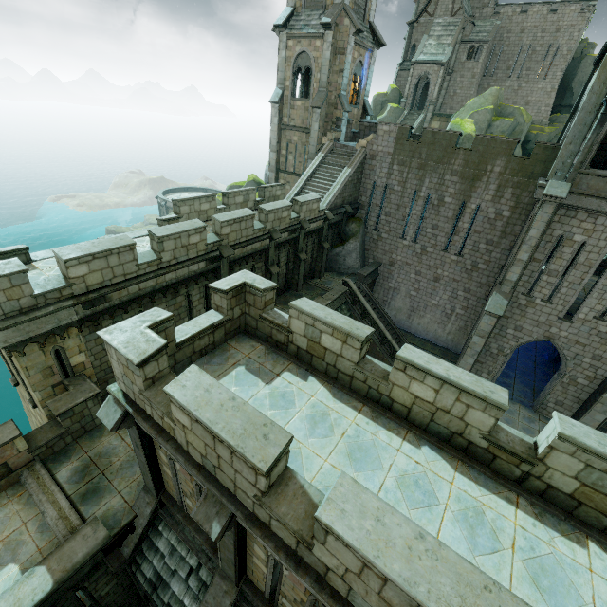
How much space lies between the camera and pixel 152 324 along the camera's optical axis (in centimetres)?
614

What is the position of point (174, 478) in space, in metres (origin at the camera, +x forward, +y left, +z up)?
(7.77, 3.29, -4.48)

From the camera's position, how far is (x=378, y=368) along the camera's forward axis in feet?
23.1

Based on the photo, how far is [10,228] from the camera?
6512cm

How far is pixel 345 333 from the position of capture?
22.2ft

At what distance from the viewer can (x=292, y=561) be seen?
4.39 m

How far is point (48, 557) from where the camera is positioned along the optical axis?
24.7 feet

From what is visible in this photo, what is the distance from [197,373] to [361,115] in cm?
2883

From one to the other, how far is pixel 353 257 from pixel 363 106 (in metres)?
13.7

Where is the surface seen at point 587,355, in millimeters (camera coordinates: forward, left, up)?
(16562, -15501, -2821)

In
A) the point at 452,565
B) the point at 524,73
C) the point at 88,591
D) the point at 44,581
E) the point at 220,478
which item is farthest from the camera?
the point at 524,73

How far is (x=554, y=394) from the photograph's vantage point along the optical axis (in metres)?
18.3

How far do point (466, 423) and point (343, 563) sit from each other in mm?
3530

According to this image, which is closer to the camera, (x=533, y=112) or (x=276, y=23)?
(x=276, y=23)

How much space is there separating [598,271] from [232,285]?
28307 mm

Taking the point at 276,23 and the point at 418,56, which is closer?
the point at 276,23

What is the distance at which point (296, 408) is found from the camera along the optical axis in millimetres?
6750

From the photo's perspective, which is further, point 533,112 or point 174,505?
point 533,112

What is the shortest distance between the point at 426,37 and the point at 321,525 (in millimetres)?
57880

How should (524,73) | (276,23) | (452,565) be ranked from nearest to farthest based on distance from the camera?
(452,565)
(276,23)
(524,73)

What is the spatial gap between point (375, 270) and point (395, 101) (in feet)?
118

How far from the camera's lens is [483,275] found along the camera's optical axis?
21031mm

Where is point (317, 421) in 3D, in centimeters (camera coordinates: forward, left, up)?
(652, -30, -253)
